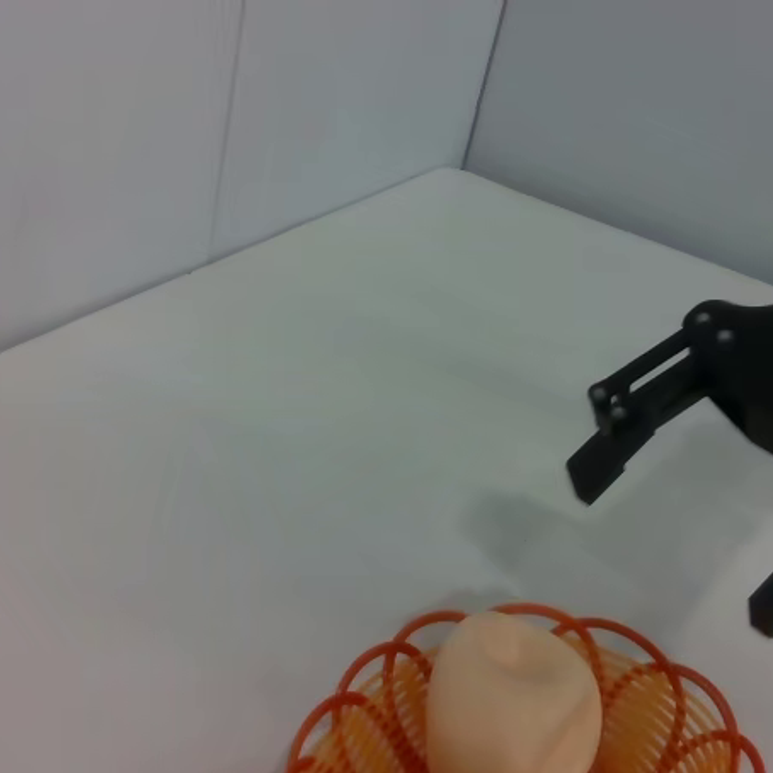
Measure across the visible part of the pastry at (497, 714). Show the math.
Real size ≈ 5.7 cm
Edges: (424, 714), (601, 714)
Size in the image = 601 - 424 = 177 px
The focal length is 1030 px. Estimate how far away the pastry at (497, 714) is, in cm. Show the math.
Distance from the camera = focal length · real size / size in the image = 1030 · 5.7 / 177 = 33.2 cm
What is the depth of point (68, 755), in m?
0.332
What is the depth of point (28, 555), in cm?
40.4
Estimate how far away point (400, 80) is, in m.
0.797
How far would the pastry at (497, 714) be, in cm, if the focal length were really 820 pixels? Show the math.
Distance from the camera = focal length · real size / size in the image = 820 · 5.7 / 177 = 26.4 cm
